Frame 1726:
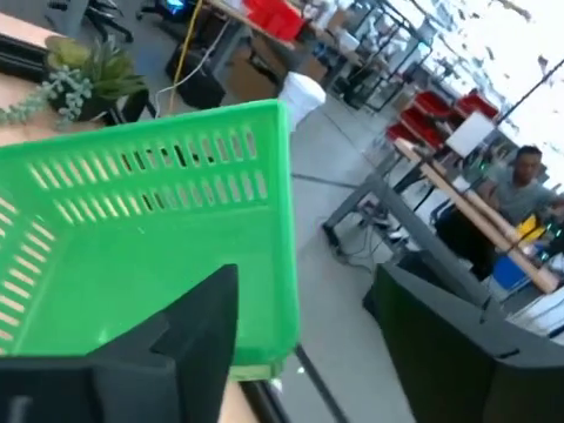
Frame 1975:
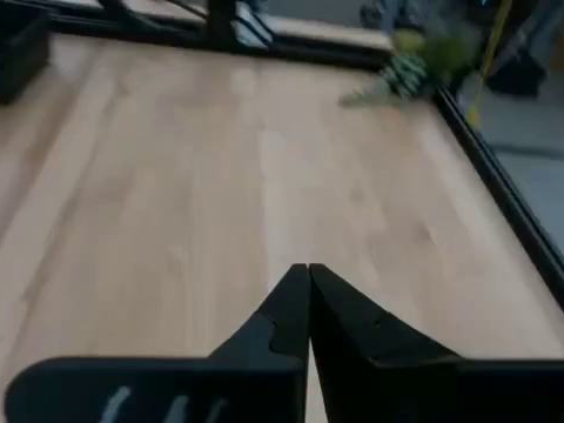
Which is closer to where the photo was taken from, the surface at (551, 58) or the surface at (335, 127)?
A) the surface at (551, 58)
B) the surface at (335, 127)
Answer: B
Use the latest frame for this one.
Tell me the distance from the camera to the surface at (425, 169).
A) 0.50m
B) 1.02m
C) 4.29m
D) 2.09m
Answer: A
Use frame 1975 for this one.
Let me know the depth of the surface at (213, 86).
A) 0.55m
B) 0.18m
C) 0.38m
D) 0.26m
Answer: A
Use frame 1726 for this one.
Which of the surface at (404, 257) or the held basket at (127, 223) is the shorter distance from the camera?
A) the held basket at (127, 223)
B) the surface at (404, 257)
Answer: A
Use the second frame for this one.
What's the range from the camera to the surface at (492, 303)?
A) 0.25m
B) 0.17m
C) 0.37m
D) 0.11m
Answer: C
